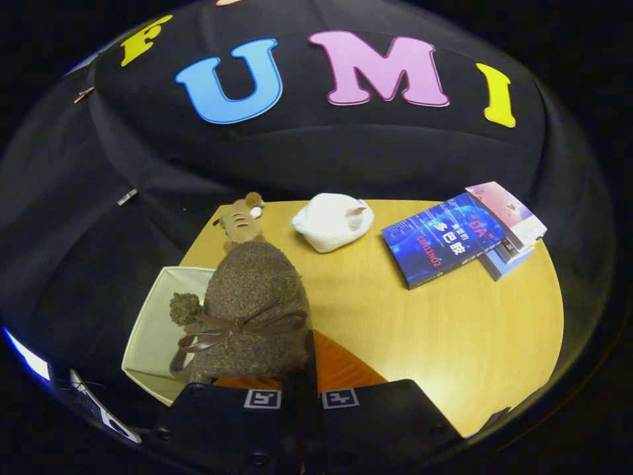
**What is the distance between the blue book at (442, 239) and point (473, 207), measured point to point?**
14.3 cm

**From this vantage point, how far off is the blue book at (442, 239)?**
42.1 cm

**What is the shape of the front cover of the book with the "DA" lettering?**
Rectangular

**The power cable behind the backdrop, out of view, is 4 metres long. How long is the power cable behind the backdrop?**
4 metres

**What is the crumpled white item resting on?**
The wooden tabletop

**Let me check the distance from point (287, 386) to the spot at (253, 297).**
6.5 cm

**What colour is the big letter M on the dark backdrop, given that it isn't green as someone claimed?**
Pink

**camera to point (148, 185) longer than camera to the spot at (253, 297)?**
Yep

